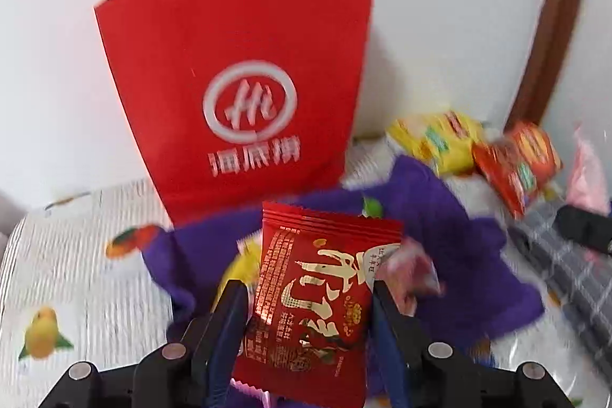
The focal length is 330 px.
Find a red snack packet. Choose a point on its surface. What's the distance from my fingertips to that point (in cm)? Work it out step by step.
Where the fingertips would meet: pixel (304, 289), depth ≈ 13.1 cm
Red snack packet: pixel (306, 331), depth ≈ 10.6 cm
Forward = object depth - fingertip depth = 10.6 - 13.1 = -2.5 cm
Right of the fingertips ≈ 0.1 cm
Down from the fingertips ≈ 0.9 cm
Total distance = sqrt(forward^2 + right^2 + down^2) = sqrt((-2.5)^2 + 0.1^2 + 0.9^2) = 2.7 cm
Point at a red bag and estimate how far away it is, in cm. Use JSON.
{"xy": [236, 63], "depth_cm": 24.5}
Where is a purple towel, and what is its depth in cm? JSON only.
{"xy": [483, 302], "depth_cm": 29.4}
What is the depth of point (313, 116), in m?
0.318
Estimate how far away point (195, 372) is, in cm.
7.0
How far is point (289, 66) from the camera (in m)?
0.263
